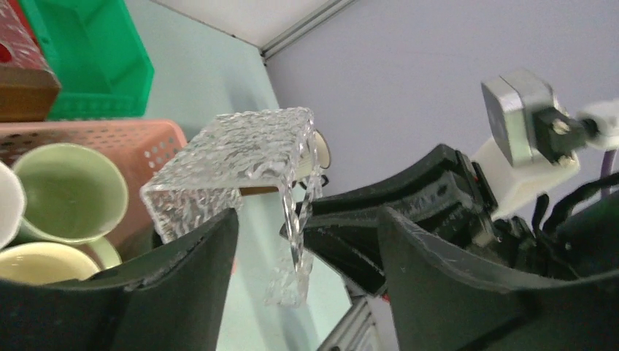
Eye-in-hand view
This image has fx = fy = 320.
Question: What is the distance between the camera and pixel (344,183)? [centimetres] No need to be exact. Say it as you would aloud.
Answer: Eighty-three centimetres

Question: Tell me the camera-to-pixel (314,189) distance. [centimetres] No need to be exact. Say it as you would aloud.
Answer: Twenty-five centimetres

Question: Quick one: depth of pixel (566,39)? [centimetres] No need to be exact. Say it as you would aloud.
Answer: Sixty-one centimetres

